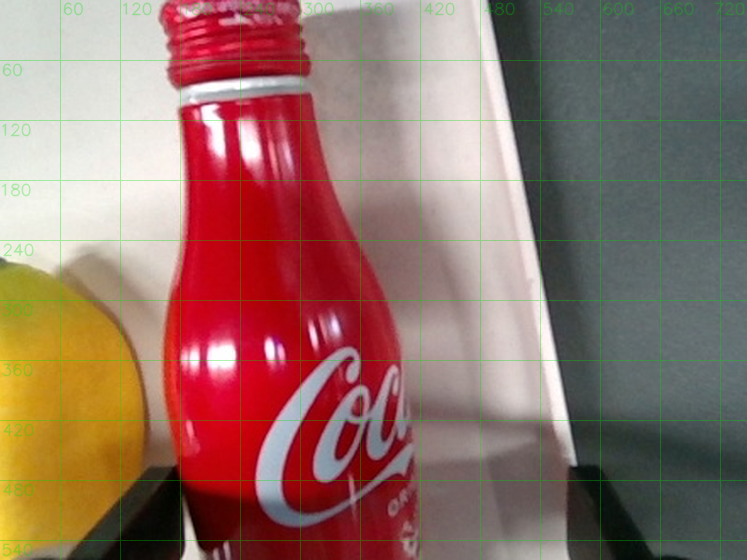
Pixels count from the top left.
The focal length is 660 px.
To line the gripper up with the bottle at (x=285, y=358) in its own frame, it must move 0.04 meters up.
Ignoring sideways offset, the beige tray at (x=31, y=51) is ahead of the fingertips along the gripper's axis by 0.04 meters.
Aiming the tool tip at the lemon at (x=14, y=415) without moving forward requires 0.08 meters to the left and 0.02 meters up.
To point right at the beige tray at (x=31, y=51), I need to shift 0.10 meters to the left and 0.11 meters up.
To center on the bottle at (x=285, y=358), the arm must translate left.
